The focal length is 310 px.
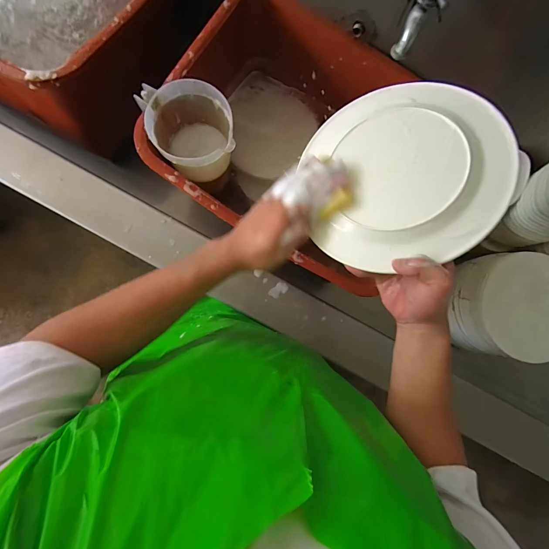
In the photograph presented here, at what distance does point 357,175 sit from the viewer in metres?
0.375

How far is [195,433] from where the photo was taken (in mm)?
207

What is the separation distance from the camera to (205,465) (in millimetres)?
187

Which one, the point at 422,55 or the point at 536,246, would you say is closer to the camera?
the point at 422,55

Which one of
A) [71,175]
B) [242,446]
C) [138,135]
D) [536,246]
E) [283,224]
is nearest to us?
[242,446]

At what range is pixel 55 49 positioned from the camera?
22.47 inches

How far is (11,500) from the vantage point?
146mm

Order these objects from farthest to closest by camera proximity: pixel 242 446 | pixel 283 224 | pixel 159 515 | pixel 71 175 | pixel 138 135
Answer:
1. pixel 71 175
2. pixel 138 135
3. pixel 283 224
4. pixel 242 446
5. pixel 159 515

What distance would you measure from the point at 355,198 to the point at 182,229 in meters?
0.398

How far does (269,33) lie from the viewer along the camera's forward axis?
0.718 metres

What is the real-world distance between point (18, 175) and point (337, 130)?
2.109 ft

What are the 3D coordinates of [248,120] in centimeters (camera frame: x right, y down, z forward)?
(-6.2, -36.8, 75.0)

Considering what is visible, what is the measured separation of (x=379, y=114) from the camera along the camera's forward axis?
15.11 inches

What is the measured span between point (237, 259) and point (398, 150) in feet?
0.751

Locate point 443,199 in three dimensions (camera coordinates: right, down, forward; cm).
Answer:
(18.0, -8.0, 33.5)

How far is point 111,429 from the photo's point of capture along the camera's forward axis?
196mm

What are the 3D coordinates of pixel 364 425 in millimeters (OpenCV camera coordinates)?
(81, 135, 280)

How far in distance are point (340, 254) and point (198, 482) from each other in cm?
27.4

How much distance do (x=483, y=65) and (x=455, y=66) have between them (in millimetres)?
52

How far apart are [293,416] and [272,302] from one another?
15.96 inches

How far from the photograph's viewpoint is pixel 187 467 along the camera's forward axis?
18.4cm

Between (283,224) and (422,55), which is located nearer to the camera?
(283,224)
